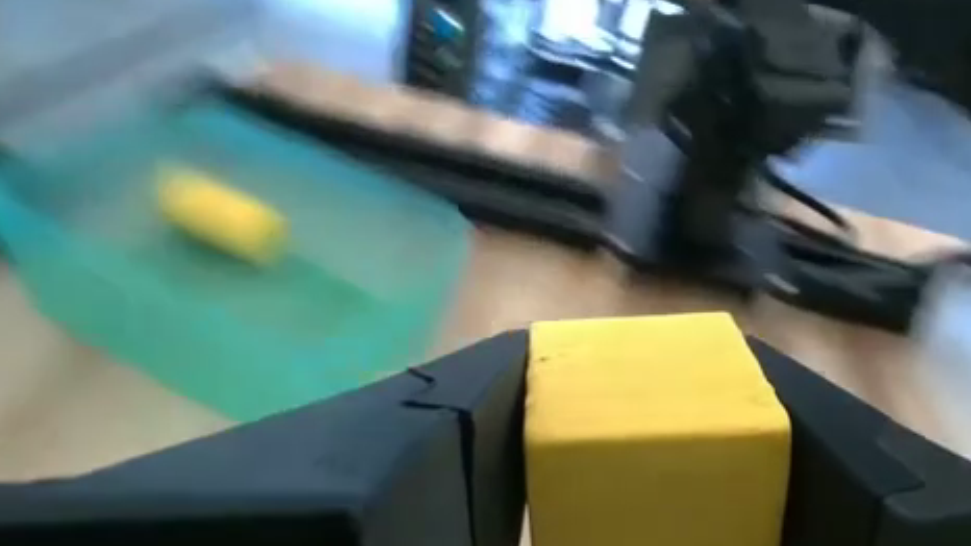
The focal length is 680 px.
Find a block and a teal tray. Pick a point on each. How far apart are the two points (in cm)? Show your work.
Block: pixel (657, 422), depth ≈ 7.6 cm
Teal tray: pixel (255, 338), depth ≈ 24.7 cm
Difference across the image ≈ 12.5 cm
Depth difference = 24.7 - 7.6 = 17.1 cm
Straight-line distance = √(difference across the image² + depth difference²) = √(12.5² + 17.1²) = 21.2 cm
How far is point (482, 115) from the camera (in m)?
0.595
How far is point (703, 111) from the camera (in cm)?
40.5
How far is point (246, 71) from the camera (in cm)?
56.3
